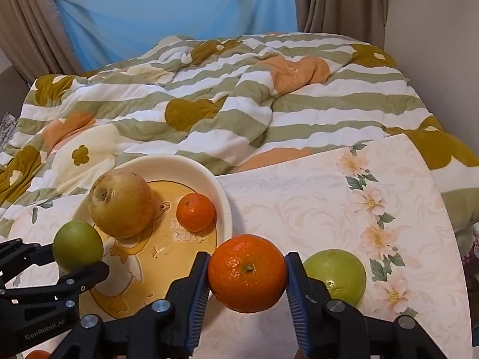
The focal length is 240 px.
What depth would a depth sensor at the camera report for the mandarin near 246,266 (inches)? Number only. 3.9
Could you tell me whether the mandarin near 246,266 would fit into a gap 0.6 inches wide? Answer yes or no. no
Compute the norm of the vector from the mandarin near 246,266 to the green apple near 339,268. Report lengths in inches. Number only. 3.5
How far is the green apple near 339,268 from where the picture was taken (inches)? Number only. 6.2
